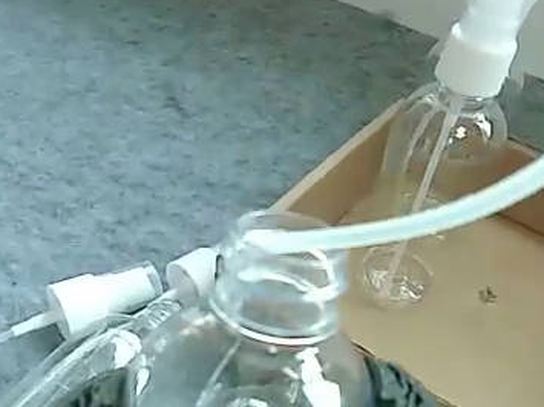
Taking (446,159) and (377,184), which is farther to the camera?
(377,184)

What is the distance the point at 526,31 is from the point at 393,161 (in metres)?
0.246

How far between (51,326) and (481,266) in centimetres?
19.1

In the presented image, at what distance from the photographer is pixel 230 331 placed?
11.6 centimetres

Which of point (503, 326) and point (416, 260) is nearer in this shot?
point (503, 326)

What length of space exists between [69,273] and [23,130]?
4.32 inches

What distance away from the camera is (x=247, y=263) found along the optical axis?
0.115m

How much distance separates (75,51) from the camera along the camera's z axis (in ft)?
1.424

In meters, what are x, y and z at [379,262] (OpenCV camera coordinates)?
(0.049, 0.027, 0.312)

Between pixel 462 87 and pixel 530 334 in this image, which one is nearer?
pixel 462 87

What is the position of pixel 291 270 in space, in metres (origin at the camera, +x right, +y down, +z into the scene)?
(0.003, 0.011, 0.114)

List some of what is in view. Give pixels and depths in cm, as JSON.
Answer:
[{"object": "open bottle", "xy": [238, 341], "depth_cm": 11.6}]

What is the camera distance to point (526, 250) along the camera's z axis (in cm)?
33.0

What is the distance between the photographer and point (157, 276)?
28.0 centimetres

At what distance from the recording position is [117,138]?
37.0cm

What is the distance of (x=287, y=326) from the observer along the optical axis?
4.51 inches

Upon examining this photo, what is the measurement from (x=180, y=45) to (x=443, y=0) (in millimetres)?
181

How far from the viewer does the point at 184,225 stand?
323 millimetres
